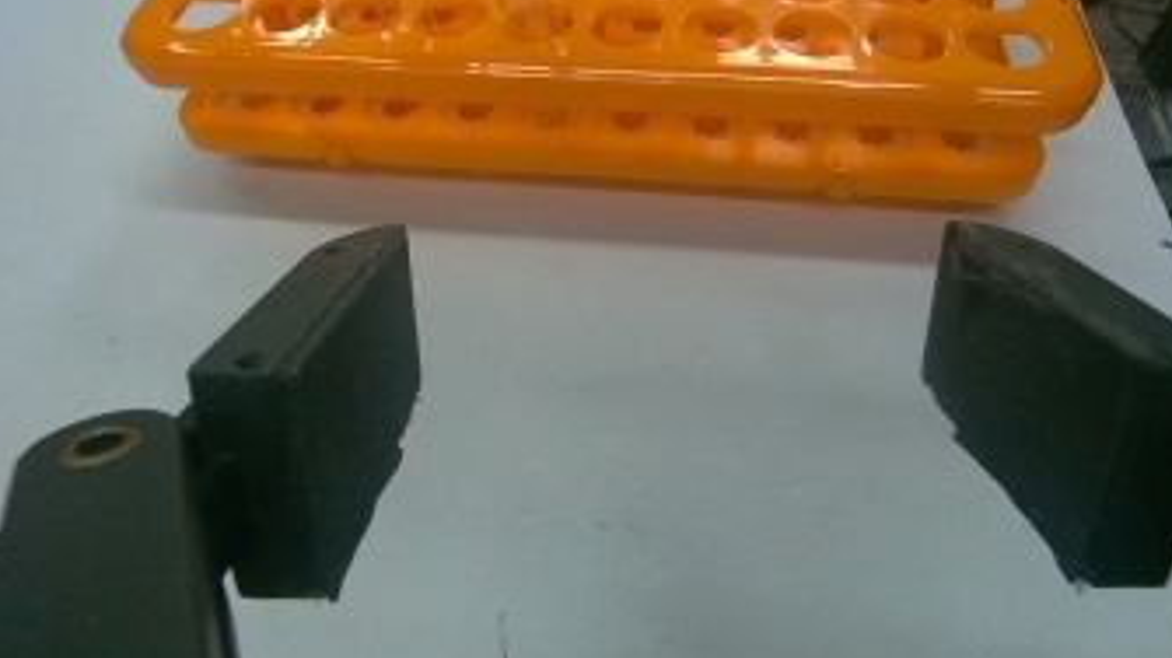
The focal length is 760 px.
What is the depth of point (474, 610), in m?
0.151
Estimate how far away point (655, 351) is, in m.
0.188
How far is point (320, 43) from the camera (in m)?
0.188
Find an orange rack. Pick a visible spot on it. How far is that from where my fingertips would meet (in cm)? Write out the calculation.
Where the fingertips would meet: at (678, 324), depth: about 11.2 cm
Orange rack: at (816, 40), depth: about 18.7 cm
Ahead = object depth - fingertip depth = 18.7 - 11.2 = 7.5 cm
Right of the fingertips: about 4.0 cm
Down from the fingertips: about -6.6 cm
Distance = sqrt(ahead^2 + right^2 + down^2) = sqrt(7.5^2 + 4.0^2 + (-6.6)^2) = 10.8 cm
